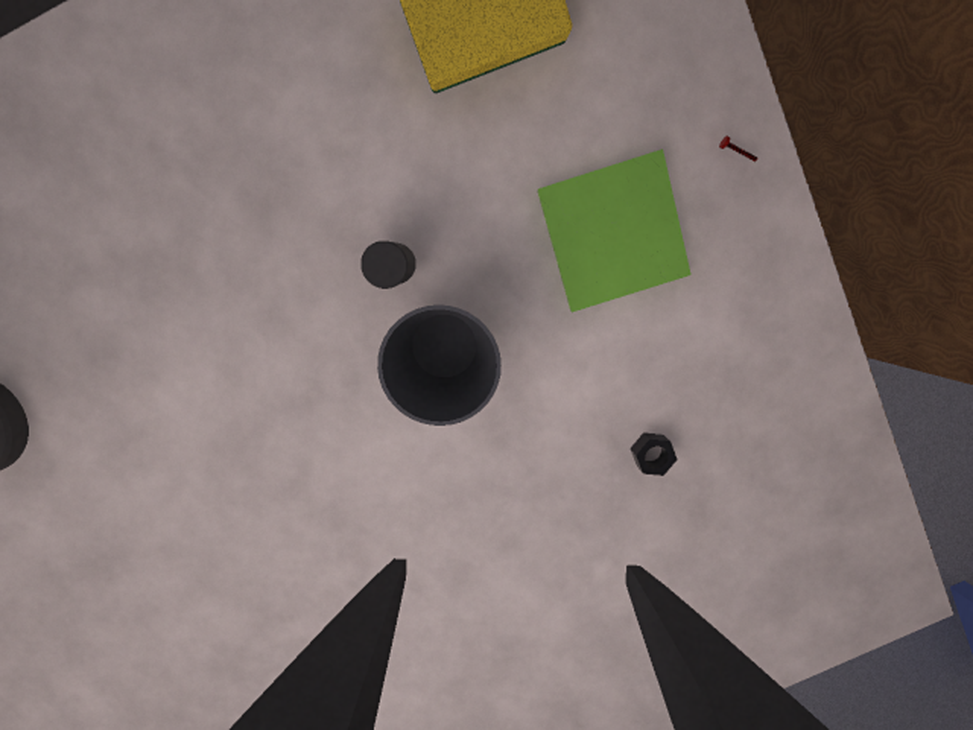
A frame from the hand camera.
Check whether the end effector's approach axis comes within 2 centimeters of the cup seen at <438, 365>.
No.
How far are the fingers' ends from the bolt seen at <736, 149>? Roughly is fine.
40 centimeters.
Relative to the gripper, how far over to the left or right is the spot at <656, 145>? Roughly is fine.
Right: 13 centimeters.
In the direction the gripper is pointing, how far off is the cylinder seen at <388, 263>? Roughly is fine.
25 centimeters.
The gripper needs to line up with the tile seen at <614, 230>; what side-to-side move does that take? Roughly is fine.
Right: 9 centimeters.
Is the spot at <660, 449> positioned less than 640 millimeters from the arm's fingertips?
Yes.
